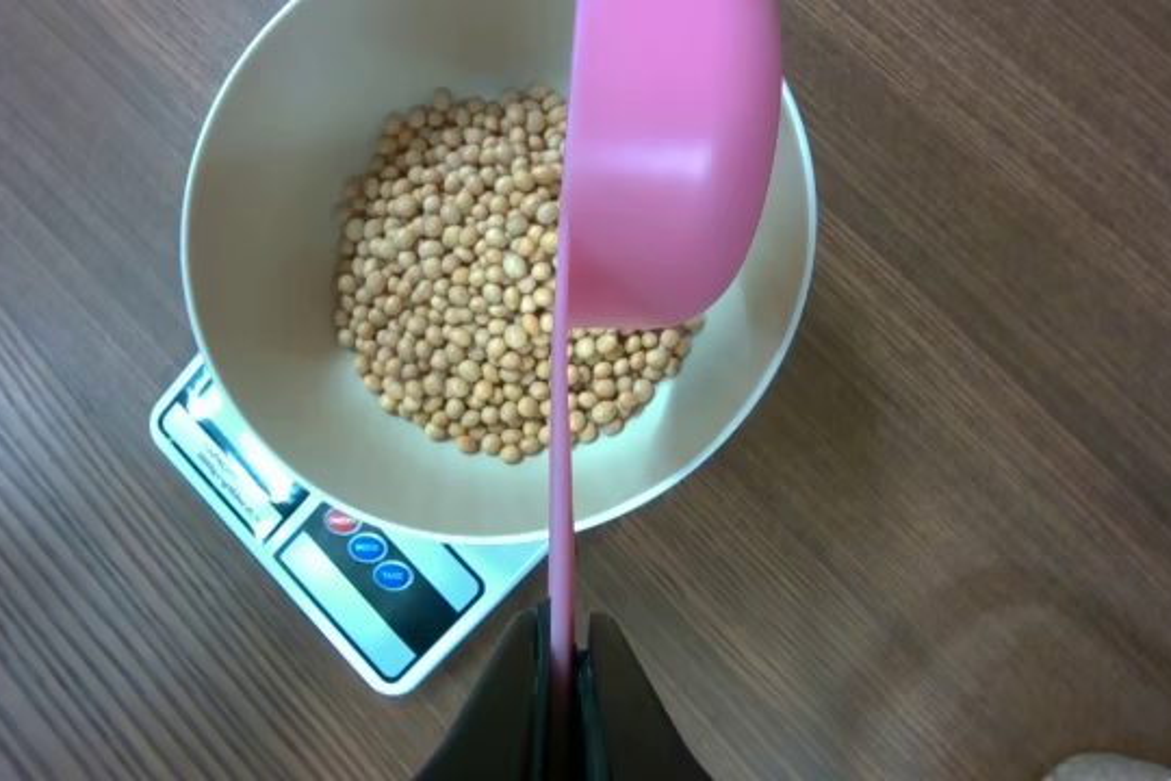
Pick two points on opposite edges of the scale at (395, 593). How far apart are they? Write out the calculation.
True size: about 14.1 cm
Edge pixels: (166, 457), (475, 624)
Apparent size = sqrt((475 - 166)^2 + (624 - 457)^2) = 351 px
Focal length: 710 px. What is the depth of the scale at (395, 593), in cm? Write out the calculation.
Distance from the camera = focal length * true size / apparent size = 710 * 14.1 / 351 = 28.5 cm
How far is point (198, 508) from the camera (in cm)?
29.1
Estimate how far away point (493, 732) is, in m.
0.062
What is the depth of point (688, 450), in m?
0.180
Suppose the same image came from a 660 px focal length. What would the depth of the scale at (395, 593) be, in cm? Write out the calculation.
Distance from the camera = focal length * true size / apparent size = 660 * 14.1 / 351 = 26.5 cm
